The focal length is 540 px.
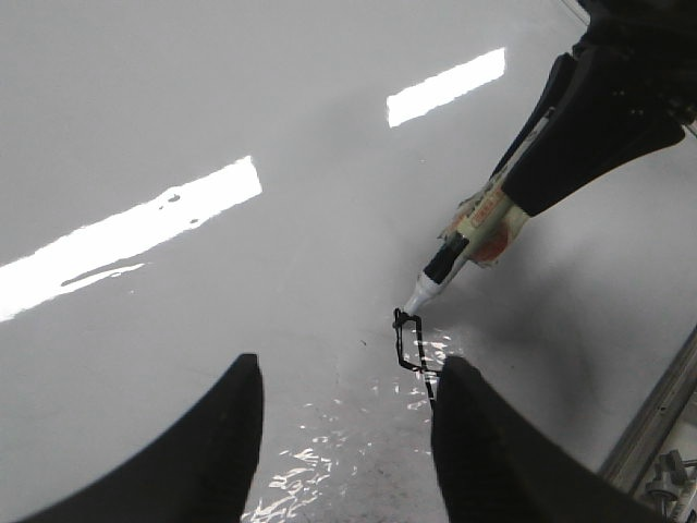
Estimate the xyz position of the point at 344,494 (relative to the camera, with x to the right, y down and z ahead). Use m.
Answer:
(-0.002, 0.111, 0.236)

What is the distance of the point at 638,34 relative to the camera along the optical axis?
0.695 feet

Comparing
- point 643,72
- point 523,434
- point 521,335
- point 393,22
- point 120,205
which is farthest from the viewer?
point 393,22

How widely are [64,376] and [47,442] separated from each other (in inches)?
0.98

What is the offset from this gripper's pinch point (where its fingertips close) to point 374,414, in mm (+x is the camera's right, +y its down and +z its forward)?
(12, 51, 142)

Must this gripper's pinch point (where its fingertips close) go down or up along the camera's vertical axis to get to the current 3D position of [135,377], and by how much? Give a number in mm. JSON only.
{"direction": "down", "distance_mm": 24}

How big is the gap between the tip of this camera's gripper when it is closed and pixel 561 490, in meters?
0.055

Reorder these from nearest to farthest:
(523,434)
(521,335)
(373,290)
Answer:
1. (523,434)
2. (373,290)
3. (521,335)

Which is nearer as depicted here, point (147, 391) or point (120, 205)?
point (147, 391)

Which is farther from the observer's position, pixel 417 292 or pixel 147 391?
pixel 417 292

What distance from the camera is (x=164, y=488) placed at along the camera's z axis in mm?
66

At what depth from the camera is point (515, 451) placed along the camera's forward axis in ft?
0.254

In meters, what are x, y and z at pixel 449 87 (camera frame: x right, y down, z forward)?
(0.077, -0.117, 0.414)

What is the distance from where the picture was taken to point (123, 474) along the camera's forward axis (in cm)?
6.9

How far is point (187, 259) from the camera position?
0.849 ft

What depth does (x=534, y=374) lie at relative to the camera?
309mm

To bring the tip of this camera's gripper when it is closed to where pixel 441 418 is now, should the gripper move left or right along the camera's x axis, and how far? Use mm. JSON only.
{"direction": "right", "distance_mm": 20}

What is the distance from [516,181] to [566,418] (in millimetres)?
145

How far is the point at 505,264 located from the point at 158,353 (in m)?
0.215

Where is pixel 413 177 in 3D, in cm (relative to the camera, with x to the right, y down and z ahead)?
(4.2, -4.1, 34.9)

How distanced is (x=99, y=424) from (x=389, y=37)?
1.096ft

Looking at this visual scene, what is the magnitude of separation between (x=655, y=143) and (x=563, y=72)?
0.054 metres

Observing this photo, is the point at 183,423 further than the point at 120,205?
No

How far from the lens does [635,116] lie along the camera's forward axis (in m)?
0.225

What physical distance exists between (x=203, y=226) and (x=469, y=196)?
0.591 feet

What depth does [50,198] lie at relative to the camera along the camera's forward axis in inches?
9.70

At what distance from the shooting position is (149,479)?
0.068 metres
